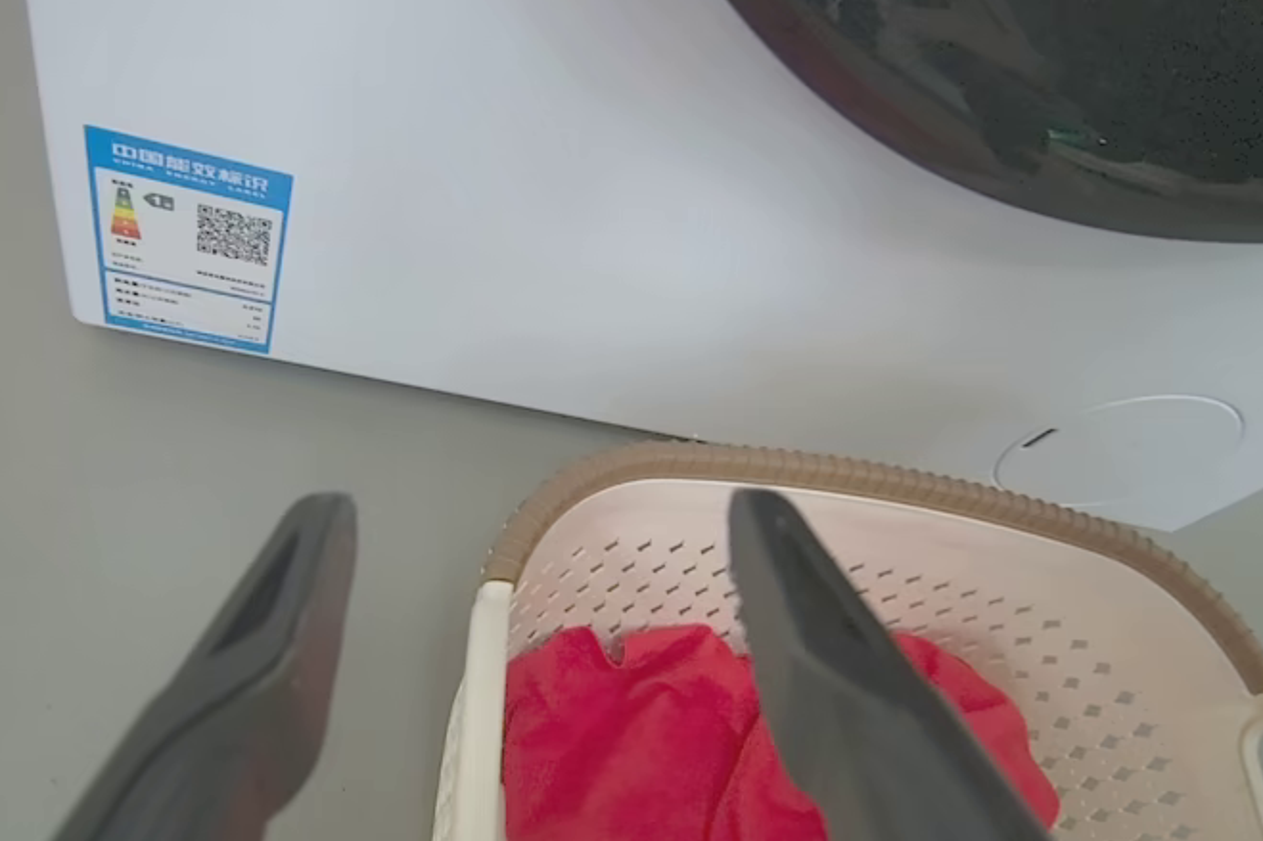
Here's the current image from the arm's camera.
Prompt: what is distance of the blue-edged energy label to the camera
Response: 37.8 cm.

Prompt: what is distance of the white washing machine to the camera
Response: 32.9 cm.

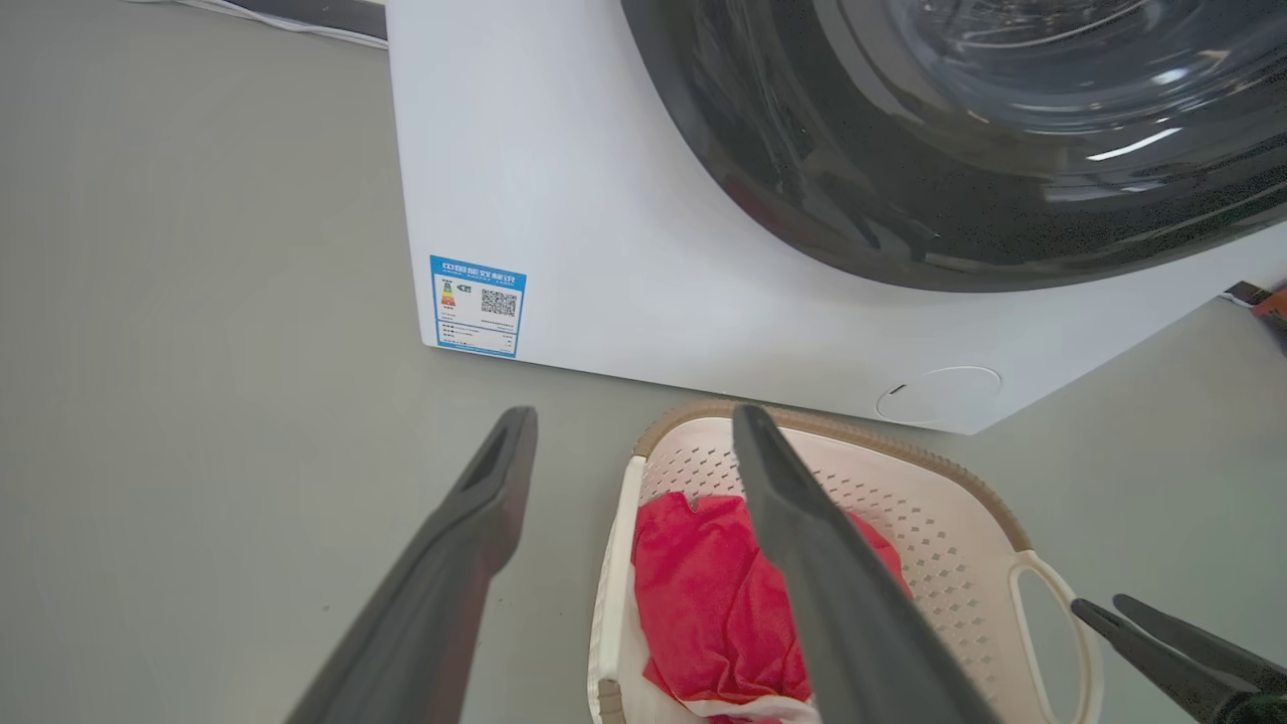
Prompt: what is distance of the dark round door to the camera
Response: 27.5 cm.

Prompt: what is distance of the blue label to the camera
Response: 42.1 cm.

